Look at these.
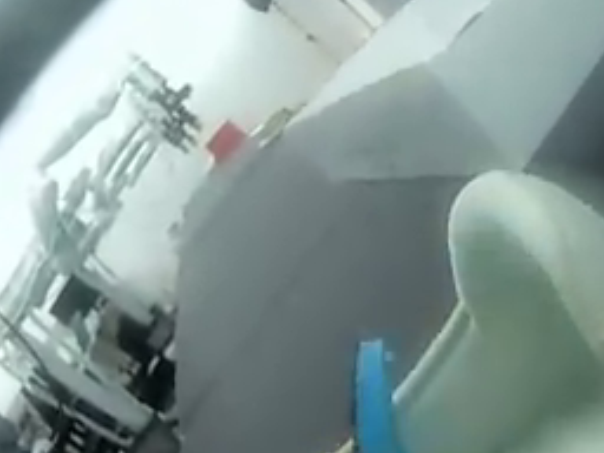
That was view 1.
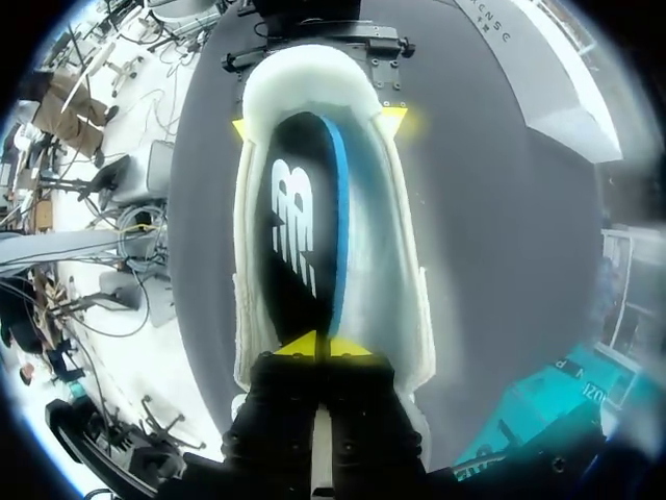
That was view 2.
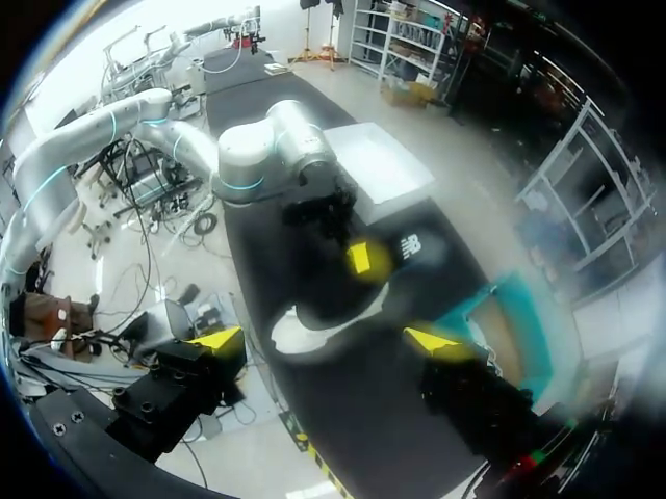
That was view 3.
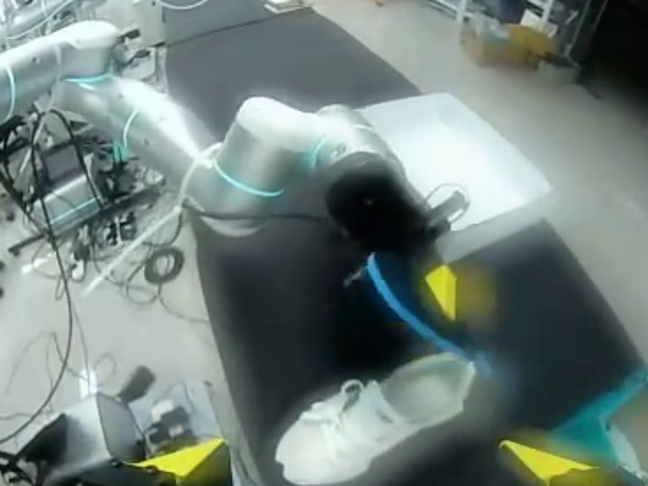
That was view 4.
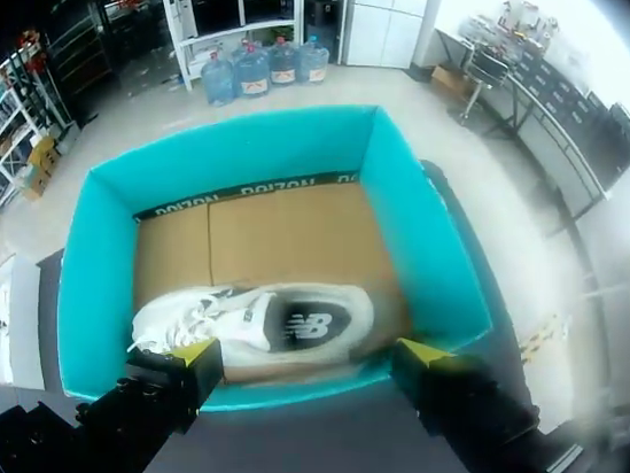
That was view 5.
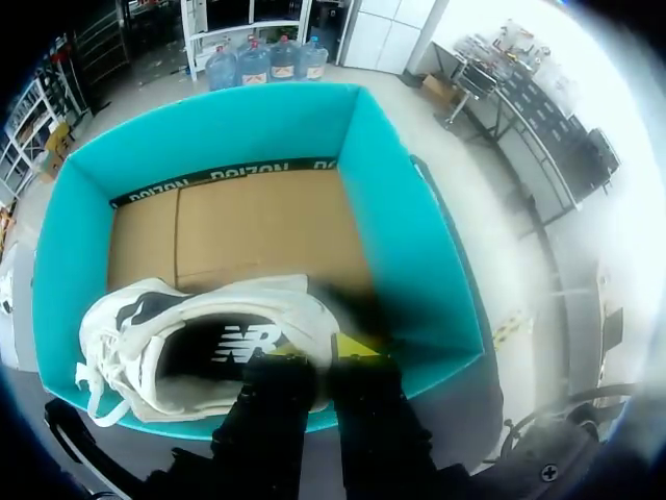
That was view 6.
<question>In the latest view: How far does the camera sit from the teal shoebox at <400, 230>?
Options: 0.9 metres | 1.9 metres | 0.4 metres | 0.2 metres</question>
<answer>0.2 metres</answer>
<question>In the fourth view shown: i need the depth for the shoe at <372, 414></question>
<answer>0.4 metres.</answer>
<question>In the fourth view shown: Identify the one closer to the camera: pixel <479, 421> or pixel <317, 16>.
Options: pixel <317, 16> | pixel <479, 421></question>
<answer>pixel <479, 421></answer>
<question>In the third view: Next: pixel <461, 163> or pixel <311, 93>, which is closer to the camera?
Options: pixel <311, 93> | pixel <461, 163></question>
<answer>pixel <311, 93></answer>
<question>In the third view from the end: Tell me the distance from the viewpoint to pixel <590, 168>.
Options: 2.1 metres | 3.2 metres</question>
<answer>2.1 metres</answer>
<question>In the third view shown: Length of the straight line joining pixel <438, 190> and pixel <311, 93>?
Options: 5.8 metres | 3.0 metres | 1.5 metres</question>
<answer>1.5 metres</answer>
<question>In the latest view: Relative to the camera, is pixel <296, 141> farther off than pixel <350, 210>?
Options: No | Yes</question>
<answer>No</answer>
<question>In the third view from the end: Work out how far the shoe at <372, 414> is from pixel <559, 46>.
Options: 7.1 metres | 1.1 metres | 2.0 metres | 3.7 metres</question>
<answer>3.7 metres</answer>
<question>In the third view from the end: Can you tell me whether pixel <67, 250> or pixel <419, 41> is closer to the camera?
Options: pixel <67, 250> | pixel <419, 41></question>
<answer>pixel <67, 250></answer>
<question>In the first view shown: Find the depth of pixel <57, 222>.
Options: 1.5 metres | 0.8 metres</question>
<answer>1.5 metres</answer>
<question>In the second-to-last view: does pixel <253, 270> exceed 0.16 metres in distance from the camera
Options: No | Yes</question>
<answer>Yes</answer>
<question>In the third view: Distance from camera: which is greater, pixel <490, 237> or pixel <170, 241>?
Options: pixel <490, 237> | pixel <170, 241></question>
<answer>pixel <490, 237></answer>
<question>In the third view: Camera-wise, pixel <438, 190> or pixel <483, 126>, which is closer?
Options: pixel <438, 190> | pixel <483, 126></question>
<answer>pixel <438, 190></answer>
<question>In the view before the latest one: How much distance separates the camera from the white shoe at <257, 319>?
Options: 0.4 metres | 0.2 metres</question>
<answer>0.2 metres</answer>
